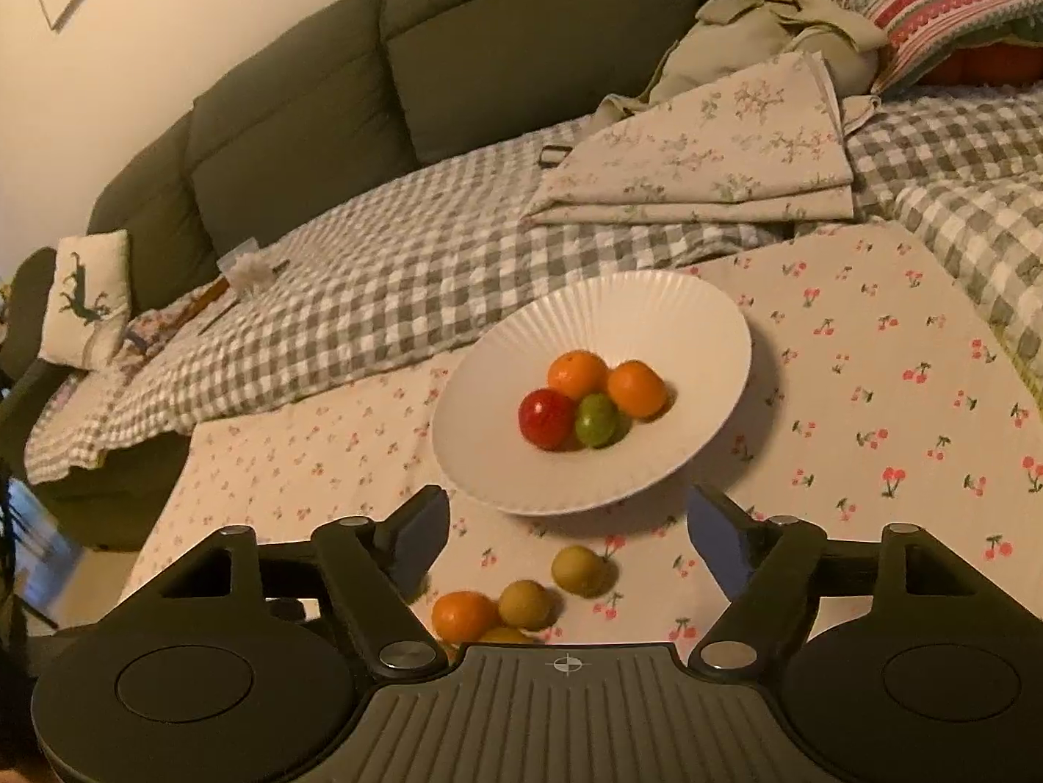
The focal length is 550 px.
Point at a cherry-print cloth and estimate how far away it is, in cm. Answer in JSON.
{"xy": [884, 406], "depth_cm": 27.0}
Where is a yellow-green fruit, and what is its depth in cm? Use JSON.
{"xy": [578, 569], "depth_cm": 26.2}
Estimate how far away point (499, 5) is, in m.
0.805
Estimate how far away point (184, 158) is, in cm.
104.8
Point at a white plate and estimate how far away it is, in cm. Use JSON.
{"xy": [668, 320], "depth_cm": 37.8}
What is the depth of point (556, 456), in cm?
34.5
